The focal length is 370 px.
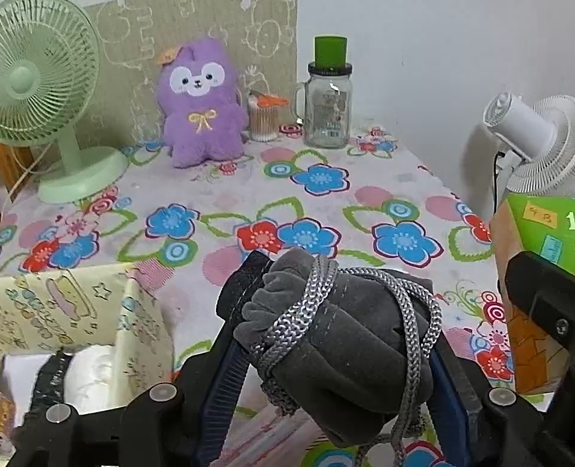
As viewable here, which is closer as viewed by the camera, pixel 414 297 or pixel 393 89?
pixel 414 297

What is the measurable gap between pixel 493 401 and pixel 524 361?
46 millimetres

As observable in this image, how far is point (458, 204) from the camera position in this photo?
18.74 inches

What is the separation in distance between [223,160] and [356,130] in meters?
0.271

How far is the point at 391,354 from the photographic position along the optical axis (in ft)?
0.287

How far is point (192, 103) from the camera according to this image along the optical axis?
1.794 feet

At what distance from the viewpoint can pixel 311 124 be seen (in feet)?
1.953

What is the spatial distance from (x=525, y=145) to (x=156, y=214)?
73.2cm

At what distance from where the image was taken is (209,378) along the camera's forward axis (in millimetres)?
84

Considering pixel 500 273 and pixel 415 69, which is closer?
pixel 500 273

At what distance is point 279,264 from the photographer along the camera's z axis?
0.339ft

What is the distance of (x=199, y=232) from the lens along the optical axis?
440 millimetres

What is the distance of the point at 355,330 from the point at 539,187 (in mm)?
769

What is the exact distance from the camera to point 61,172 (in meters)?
0.552

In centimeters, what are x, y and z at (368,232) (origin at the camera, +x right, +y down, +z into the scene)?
(9.5, -0.1, 42.9)

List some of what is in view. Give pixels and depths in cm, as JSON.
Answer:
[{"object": "yellow box", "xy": [43, 306], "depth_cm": 24.8}, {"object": "flowered counter", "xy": [229, 228], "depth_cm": 44.3}, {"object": "grey drawstring pouch", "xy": [344, 347], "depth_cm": 8.9}]

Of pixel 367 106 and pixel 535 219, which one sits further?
pixel 367 106

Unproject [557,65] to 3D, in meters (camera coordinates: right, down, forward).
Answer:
(0.734, -0.472, 0.743)
